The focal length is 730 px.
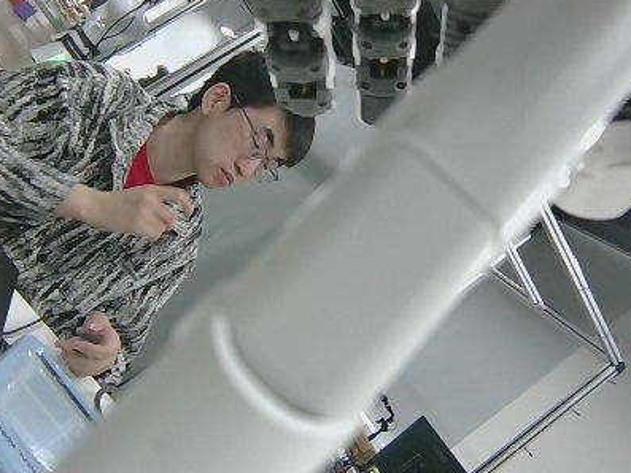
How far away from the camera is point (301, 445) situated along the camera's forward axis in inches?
2.84

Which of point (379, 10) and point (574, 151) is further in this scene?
point (379, 10)

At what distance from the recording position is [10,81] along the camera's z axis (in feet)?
4.051

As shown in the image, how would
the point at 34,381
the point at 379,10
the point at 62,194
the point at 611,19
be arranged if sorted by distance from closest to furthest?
the point at 611,19 → the point at 379,10 → the point at 34,381 → the point at 62,194

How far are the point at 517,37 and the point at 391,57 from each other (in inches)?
5.08

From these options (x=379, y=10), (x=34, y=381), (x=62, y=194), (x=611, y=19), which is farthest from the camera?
(x=62, y=194)

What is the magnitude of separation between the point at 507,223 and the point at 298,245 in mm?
21

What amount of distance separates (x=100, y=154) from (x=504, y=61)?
4.208 feet

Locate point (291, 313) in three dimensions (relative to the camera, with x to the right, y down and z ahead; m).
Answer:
(-0.002, 0.007, 0.071)

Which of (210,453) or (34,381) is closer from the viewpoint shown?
(210,453)

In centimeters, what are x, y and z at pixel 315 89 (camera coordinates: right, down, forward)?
(0.0, -4.0, 20.0)

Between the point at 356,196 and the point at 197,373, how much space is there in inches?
0.88

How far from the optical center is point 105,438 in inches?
2.86

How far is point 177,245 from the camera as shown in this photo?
1405mm

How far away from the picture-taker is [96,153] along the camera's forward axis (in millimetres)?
1284

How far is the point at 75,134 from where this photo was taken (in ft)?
4.112

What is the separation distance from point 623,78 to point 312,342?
1.59 inches

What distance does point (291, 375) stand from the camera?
0.071 metres

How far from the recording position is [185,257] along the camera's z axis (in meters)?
1.433

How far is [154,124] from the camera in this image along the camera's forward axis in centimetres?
137.7

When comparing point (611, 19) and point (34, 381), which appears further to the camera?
point (34, 381)

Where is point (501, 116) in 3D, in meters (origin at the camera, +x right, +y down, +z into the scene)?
(0.018, -0.011, 0.068)

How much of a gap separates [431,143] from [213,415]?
0.032 m
